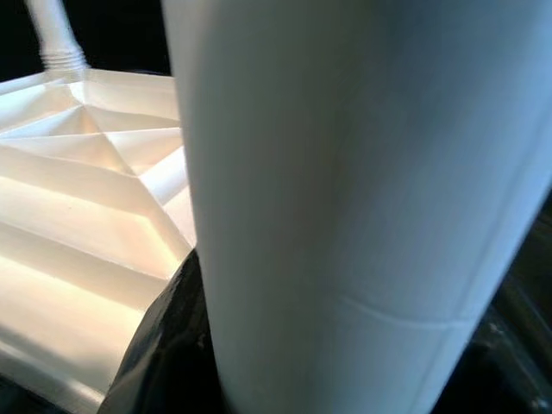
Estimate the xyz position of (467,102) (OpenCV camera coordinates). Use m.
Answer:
(0.024, -0.013, 0.044)

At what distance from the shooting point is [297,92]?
0.149 ft

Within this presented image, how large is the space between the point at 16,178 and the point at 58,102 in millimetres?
175

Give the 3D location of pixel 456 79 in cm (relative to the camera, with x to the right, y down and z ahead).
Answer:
(2.2, -1.5, 4.3)

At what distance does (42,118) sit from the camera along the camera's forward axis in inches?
12.32

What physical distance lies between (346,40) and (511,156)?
0.096ft

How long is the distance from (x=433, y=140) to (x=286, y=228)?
0.024m

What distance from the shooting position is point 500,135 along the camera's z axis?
0.153 ft

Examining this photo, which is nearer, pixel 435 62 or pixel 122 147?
pixel 435 62

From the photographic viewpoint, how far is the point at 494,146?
0.155 ft

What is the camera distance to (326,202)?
0.050m

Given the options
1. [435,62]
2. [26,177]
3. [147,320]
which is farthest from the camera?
[26,177]

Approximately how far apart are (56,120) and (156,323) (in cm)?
31.9

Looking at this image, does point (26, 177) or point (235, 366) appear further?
point (26, 177)

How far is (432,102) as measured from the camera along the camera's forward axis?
43 mm

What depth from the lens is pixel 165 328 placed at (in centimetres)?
6.0

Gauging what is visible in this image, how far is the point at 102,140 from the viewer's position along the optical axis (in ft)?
0.875

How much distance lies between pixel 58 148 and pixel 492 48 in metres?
0.274

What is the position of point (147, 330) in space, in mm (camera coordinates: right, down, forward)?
(-23, 23, 61)

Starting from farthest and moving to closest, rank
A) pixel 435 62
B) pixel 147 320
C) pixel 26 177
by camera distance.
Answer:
pixel 26 177
pixel 147 320
pixel 435 62

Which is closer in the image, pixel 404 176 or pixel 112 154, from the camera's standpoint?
pixel 404 176

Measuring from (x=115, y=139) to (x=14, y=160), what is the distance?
6.7 centimetres

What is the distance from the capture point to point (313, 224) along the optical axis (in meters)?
0.051
